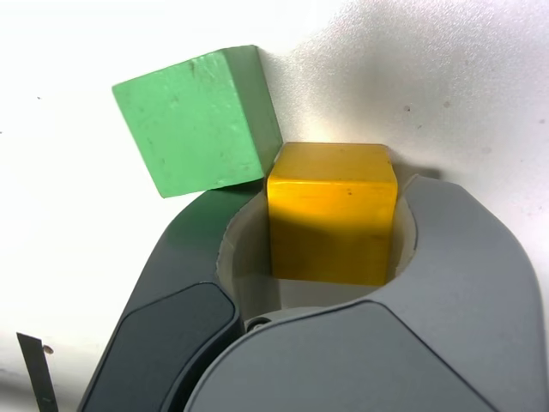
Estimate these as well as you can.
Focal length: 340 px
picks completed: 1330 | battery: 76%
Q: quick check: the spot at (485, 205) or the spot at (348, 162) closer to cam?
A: The spot at (348, 162).
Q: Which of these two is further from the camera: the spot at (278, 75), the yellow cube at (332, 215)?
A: The spot at (278, 75).
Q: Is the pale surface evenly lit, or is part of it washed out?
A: It's unevenly lit, with the left side washed out to bright white and greyer shading toward the upper right.
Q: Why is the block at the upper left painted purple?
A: The block at the upper left is actually green, not purple.
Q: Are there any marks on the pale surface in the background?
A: Yes, it has a few small dark specks scattered on it.
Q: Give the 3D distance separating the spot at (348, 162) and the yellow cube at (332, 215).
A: 0.021 m.
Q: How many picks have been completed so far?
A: 1330 picks have been completed.
